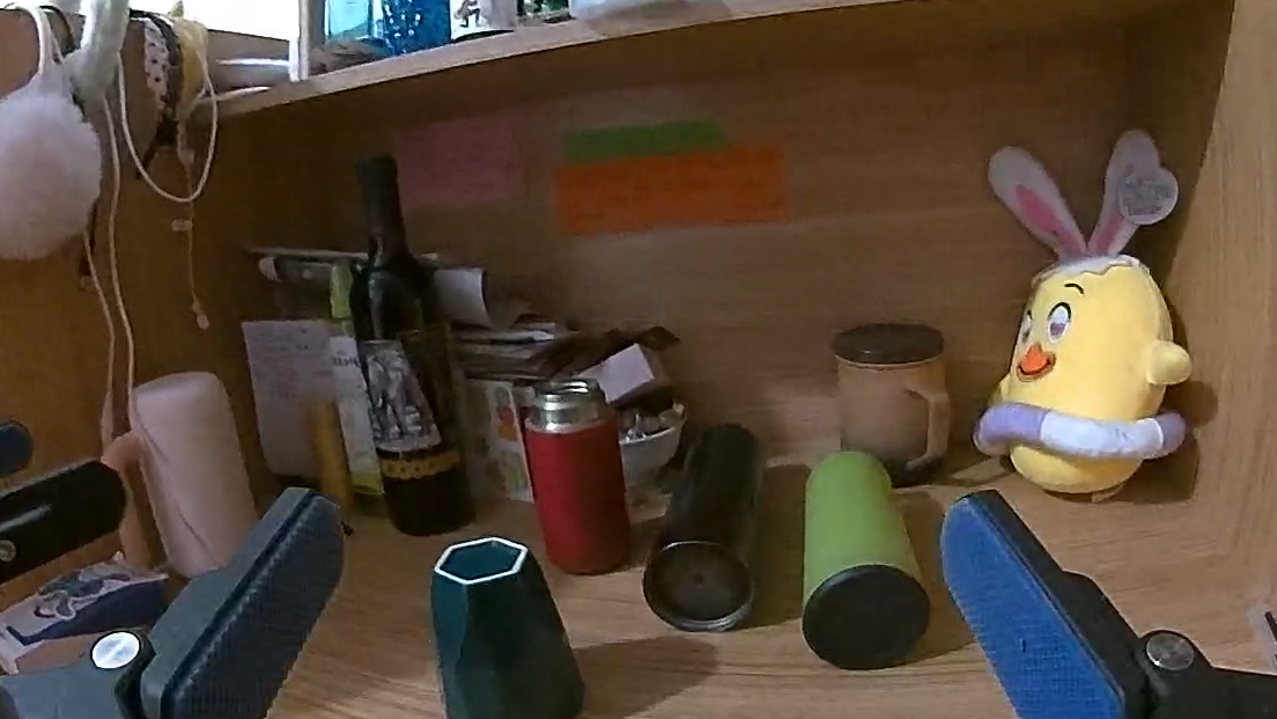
Operator: From the camera's view, which of left or right makes the statement 'the red flask at (x=571, y=435) lies to the ___ of the plush chick at (x=1099, y=357)' untrue?
Robot: right
Operator: If objects are stored in an array ordered by image column, with index 0 at the left, which gets the last index: the plush chick at (x=1099, y=357) or the red flask at (x=571, y=435)?
Robot: the plush chick
Operator: Using a depth slice that isolates whichever of the dark teal faceted cup at (x=501, y=644) and the red flask at (x=571, y=435) is nearer, would the slice contain the red flask at (x=571, y=435)?
Robot: no
